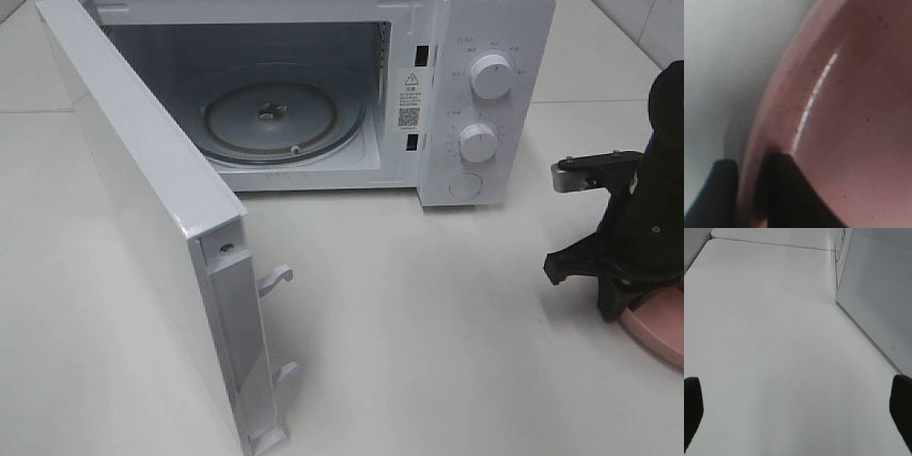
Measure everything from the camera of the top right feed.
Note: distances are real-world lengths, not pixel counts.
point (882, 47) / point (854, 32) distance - 0.9 centimetres
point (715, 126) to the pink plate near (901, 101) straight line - 5.3 centimetres
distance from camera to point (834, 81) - 12.2 centimetres
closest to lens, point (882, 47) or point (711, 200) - Point (711, 200)
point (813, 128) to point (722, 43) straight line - 3.5 centimetres
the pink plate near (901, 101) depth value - 12.9 centimetres
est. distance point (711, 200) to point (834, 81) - 4.9 centimetres
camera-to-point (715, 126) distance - 12.4 centimetres
